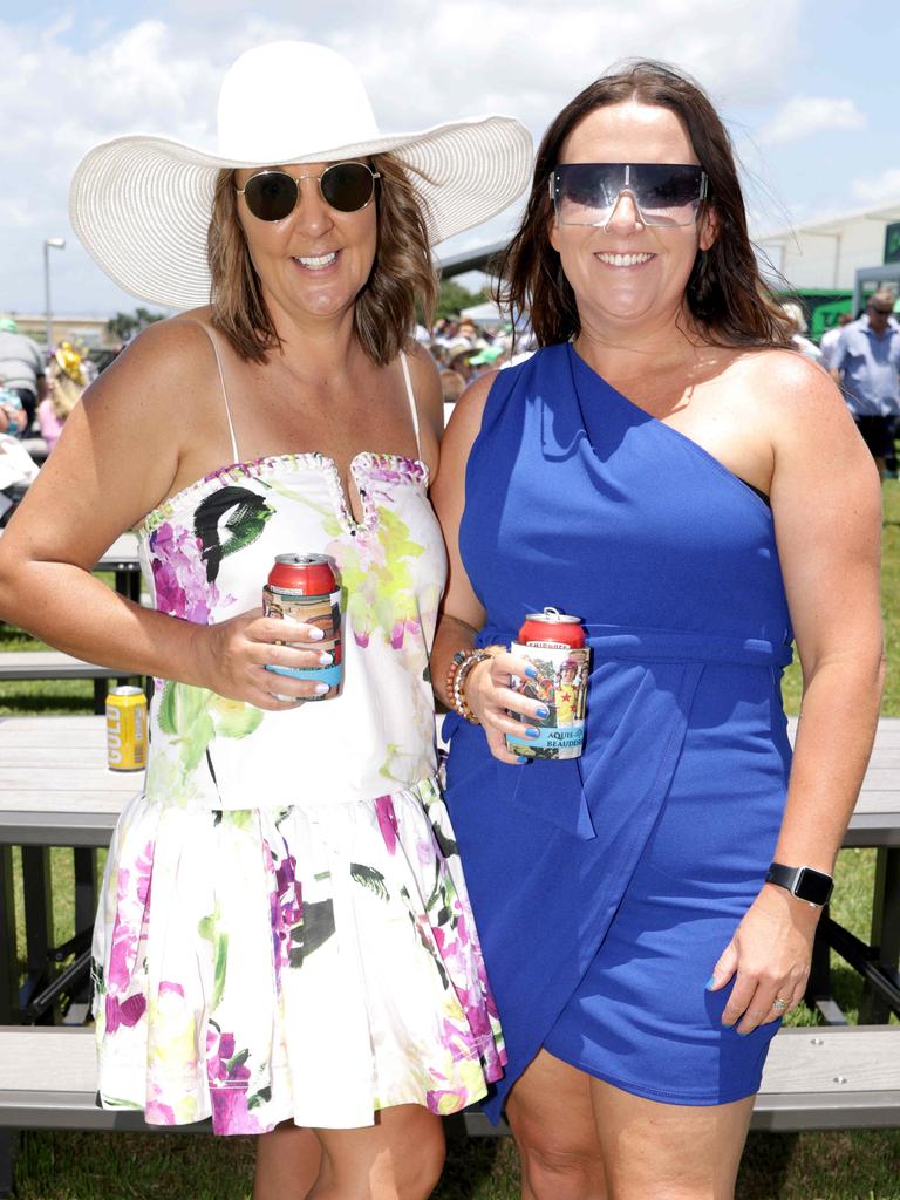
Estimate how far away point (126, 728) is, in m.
3.326
